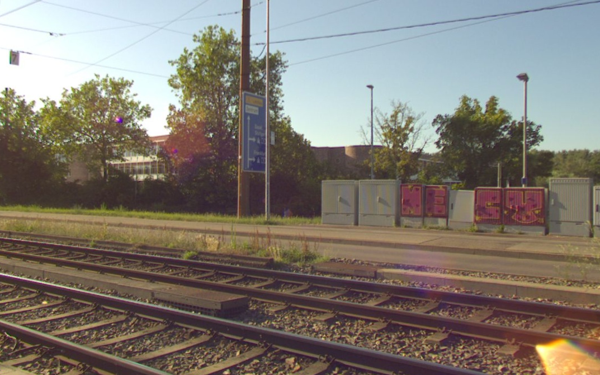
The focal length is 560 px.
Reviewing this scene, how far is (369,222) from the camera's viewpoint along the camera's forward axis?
2044 centimetres

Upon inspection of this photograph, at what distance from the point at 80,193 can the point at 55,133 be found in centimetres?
613

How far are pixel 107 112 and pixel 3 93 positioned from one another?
14.0 meters

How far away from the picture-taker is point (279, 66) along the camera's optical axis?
140 ft

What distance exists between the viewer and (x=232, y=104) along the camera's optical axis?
4150 cm

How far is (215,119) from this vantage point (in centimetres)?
3958

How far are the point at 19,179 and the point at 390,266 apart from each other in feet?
169

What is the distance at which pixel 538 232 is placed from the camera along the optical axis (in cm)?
1735

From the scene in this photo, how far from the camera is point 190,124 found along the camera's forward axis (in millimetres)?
43320

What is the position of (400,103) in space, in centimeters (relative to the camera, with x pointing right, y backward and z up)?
(861, -5010, 716)

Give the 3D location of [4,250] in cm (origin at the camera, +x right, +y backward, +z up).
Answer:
(-752, -1346, -157)

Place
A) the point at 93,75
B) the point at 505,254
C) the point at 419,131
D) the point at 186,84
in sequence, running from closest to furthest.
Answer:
the point at 505,254, the point at 186,84, the point at 93,75, the point at 419,131

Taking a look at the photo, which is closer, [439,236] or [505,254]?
[505,254]

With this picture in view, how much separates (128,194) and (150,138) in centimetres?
740

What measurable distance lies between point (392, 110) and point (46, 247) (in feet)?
131

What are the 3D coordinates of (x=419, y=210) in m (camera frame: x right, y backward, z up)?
(3.95, -19.44, -0.73)

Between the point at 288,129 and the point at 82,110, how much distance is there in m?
18.0

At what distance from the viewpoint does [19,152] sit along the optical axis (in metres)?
52.7

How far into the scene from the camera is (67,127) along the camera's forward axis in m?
43.8

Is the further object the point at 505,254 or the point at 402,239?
the point at 402,239

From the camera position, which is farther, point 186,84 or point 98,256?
point 186,84

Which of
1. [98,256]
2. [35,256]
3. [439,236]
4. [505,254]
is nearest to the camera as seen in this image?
[35,256]

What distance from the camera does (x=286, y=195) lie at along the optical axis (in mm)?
39965
